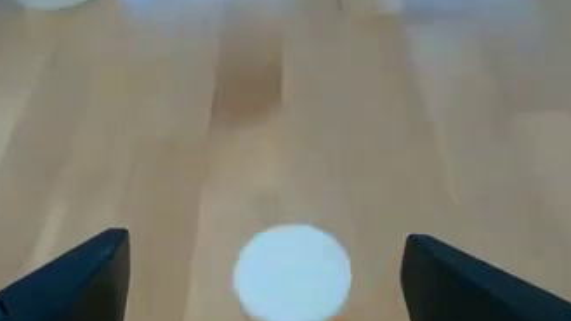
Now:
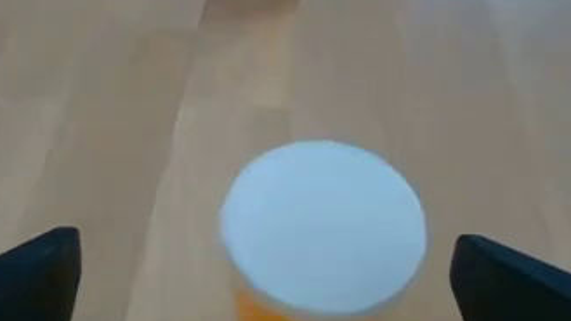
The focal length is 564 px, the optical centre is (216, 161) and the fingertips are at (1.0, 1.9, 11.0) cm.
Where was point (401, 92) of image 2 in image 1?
[361, 168]
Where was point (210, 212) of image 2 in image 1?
[228, 270]
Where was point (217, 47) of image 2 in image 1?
[223, 145]
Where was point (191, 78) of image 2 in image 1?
[207, 172]
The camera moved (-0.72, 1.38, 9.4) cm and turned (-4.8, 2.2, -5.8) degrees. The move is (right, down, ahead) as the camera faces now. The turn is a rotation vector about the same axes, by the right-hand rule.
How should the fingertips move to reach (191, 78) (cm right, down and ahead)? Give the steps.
Match in image 1: (207, 172)
Lens distortion: small
With the camera's turn undone = (207, 172) rotated by (4.8, -2.2, 5.8) degrees = (187, 123)
Shift in y = 123 - 78 = 45 px
Pixels from centre = 123 - 161 = -38 px
Depth = (focal length · move down - pixels from centre · move ahead) / shift = (564 · 1.38 - (-38) · 9.4) / 45 = (778.32 - (-357.2)) / 45 = 1135.52 / 45 = 25.2 cm
Right of the camera = (x - centre x) · depth / focal length = (191 - 216) · 25.2 / 564 = -1.1 cm
Down from the camera = (y - centre y) · depth / focal length = (78 - 161) · 25.2 / 564 = -3.7 cm
From the fingertips = (right, down, depth) - fingertips = (-1.1, -3.7, 25.2) - (1.0, 1.9, 11.0) = (-2.1, -5.6, 14.2) cm
Is that point where the fingertips would close? no
